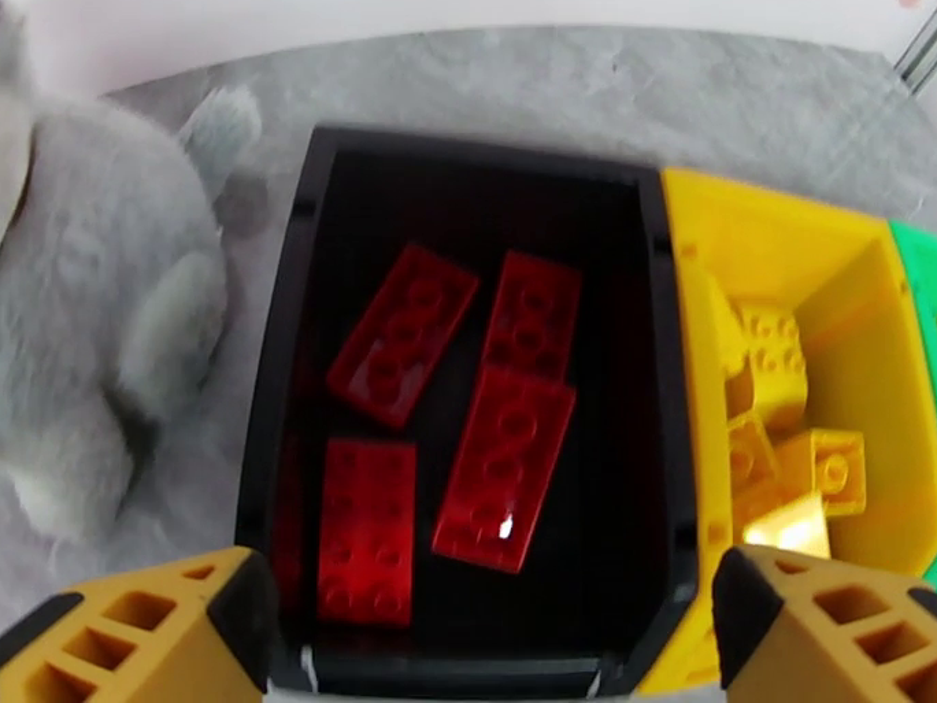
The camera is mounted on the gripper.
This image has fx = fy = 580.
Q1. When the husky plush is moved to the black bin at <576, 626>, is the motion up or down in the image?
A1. down

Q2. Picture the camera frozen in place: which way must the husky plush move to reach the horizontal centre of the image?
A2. right

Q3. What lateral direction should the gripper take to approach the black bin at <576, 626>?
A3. right

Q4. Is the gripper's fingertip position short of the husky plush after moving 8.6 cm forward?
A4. Nope.

